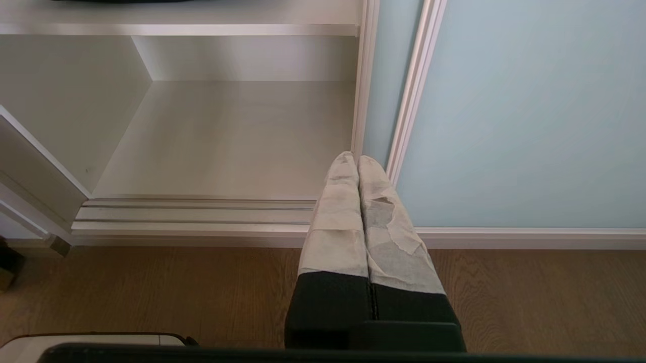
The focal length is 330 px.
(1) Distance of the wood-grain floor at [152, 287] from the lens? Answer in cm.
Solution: 75.7
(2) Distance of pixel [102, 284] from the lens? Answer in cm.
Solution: 75.8
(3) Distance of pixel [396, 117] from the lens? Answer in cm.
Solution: 49.2
